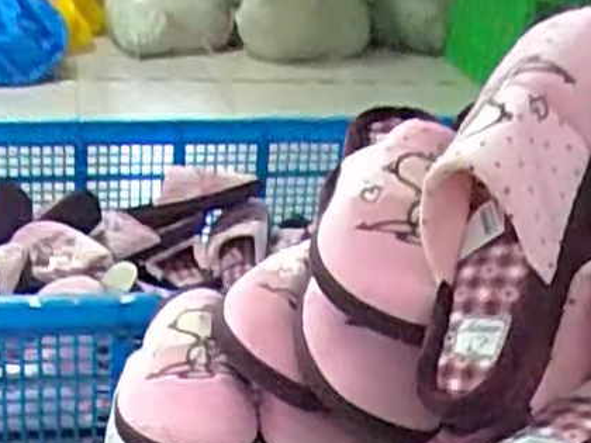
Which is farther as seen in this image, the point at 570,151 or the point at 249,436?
the point at 249,436

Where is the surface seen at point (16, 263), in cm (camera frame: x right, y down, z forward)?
(-34.3, 5.2, 115.9)

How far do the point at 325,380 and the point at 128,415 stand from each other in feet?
0.44

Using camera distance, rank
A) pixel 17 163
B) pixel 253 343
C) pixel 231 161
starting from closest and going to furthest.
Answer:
pixel 253 343, pixel 17 163, pixel 231 161

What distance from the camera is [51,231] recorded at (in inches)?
48.49

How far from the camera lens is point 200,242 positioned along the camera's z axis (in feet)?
4.67

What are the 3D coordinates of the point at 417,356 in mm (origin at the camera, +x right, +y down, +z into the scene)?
(70, 79, 565)

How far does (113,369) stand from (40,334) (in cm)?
8.1

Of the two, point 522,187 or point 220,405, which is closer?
point 522,187

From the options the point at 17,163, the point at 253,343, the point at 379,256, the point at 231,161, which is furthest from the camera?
the point at 231,161

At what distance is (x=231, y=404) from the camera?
64.2cm

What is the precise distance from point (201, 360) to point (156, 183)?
2.530 ft

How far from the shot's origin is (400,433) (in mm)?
623

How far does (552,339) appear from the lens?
1.656 ft

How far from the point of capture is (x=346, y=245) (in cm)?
61.5

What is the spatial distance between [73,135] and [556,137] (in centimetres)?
98.3

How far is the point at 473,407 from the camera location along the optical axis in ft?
1.67

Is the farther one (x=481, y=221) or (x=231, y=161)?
(x=231, y=161)

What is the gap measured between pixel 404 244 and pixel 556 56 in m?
0.14

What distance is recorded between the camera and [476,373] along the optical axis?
0.52 metres

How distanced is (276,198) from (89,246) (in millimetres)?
471

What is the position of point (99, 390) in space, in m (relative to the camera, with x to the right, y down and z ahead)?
(-0.189, 0.163, 0.910)

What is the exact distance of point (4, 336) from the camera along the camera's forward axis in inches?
33.65
